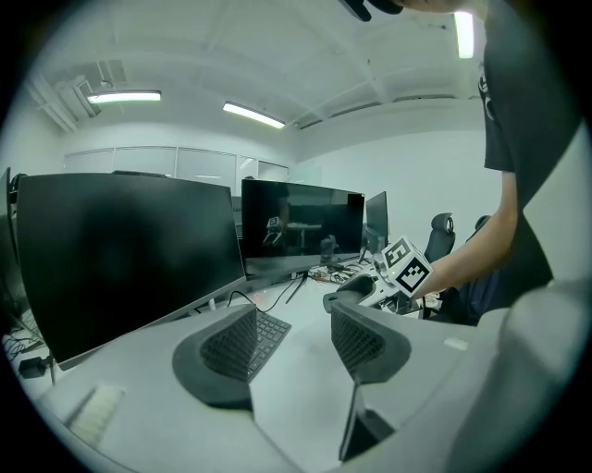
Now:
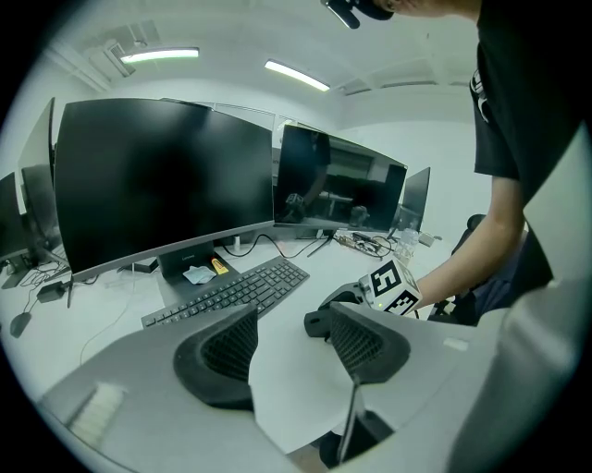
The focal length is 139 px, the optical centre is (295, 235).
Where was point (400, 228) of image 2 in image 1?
[370, 249]
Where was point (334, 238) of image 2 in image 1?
[309, 276]
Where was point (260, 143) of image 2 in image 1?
[219, 202]
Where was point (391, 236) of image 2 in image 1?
[363, 258]
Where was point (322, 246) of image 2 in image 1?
[298, 287]
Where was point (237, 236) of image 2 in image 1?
[211, 299]
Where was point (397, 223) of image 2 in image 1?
[366, 244]
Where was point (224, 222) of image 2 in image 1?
[194, 291]
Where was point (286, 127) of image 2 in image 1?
[243, 181]
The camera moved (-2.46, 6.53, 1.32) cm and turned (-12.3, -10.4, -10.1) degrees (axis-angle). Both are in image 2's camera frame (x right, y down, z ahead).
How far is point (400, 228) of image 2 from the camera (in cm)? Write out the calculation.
In image 1: (370, 249)
Lens distortion: too large to triangulate
Depth by eye ≈ 78.9 cm
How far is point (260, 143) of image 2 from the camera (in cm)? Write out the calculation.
In image 1: (219, 202)
Lens distortion: too large to triangulate
Depth by eye ≈ 37.5 cm
